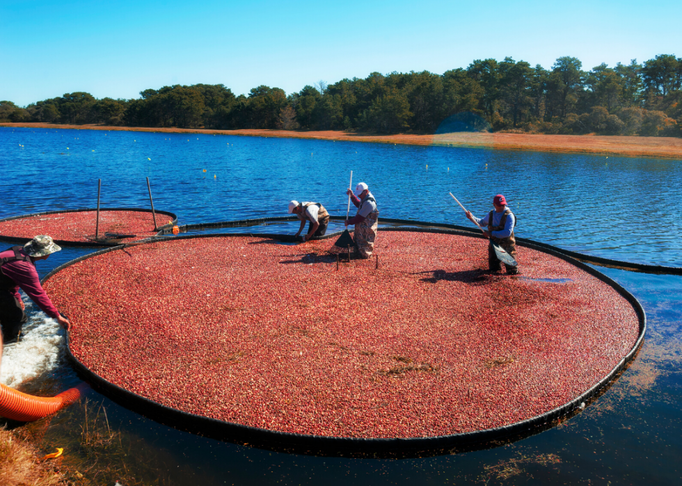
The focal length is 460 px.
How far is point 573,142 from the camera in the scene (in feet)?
225

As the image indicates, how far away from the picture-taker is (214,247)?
13.4 meters

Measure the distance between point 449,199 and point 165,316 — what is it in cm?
2074

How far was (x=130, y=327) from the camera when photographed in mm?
8055

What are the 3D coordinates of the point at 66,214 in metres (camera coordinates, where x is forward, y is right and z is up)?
(17.81, -10.73, 1.11)

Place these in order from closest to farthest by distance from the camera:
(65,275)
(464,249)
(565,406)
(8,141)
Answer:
(565,406), (65,275), (464,249), (8,141)

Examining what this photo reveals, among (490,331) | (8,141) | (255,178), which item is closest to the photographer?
(490,331)

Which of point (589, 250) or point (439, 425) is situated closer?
point (439, 425)

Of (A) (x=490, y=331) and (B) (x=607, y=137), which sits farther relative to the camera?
(B) (x=607, y=137)

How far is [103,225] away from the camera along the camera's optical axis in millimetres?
16250

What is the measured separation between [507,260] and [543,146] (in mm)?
62507

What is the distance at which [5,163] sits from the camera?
128 ft

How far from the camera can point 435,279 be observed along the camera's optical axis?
10.8 metres

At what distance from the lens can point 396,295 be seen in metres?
9.77

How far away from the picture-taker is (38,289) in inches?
263

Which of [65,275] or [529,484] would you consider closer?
[529,484]

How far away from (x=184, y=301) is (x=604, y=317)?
8.38m

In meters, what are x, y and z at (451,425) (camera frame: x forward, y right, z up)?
(5.70, 1.39, -2.29)

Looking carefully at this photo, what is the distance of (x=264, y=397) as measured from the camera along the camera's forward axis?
614 cm

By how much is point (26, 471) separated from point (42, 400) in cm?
129

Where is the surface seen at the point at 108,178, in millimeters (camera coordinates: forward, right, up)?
(32125, -16354, 4561)

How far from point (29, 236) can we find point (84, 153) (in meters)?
44.8

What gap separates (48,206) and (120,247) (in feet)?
36.8
